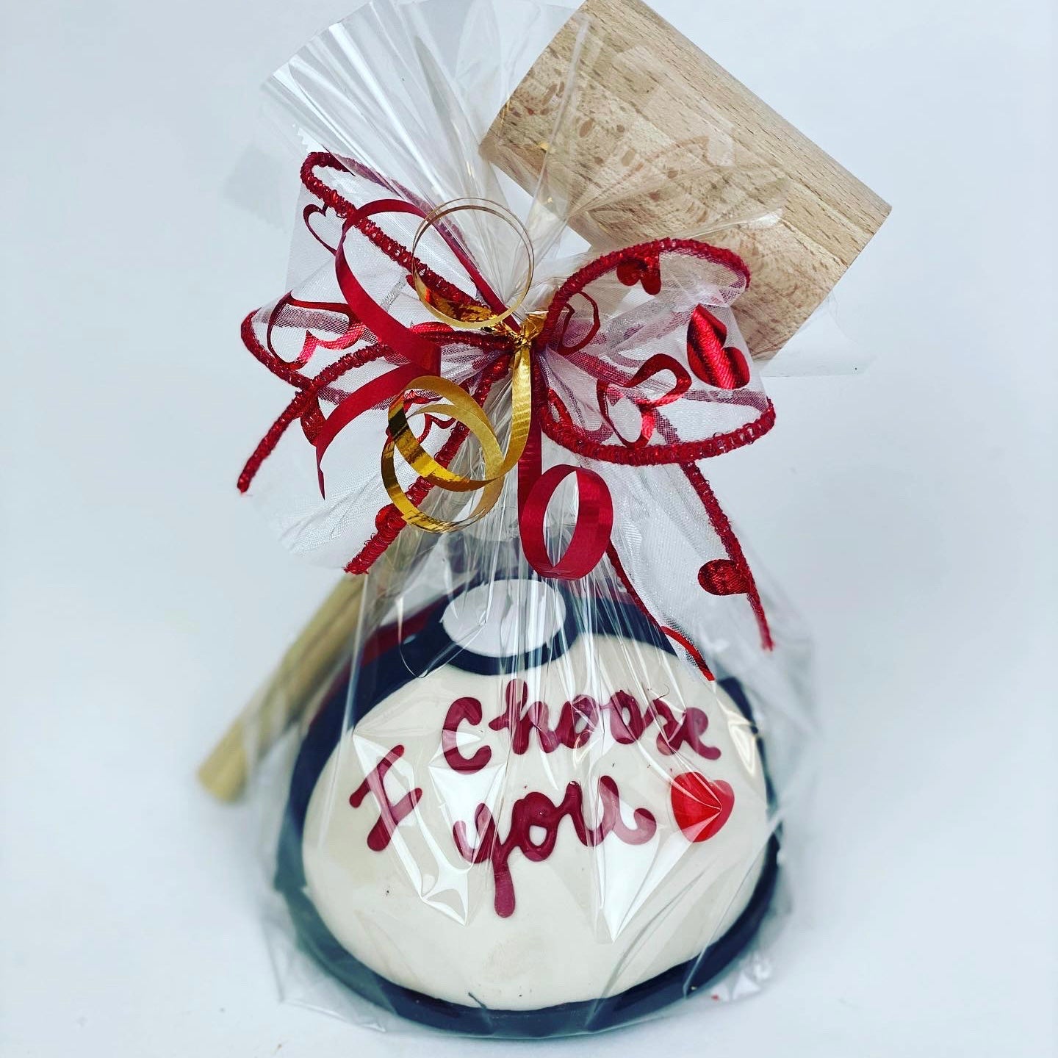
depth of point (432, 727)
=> I'd say 51.2 cm.
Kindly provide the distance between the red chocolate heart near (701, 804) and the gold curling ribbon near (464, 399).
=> Estimated: 14.0 cm.
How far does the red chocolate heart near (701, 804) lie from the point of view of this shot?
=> Approximately 51.1 cm.
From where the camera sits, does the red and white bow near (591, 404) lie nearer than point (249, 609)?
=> yes
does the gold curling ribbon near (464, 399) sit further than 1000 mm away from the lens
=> no
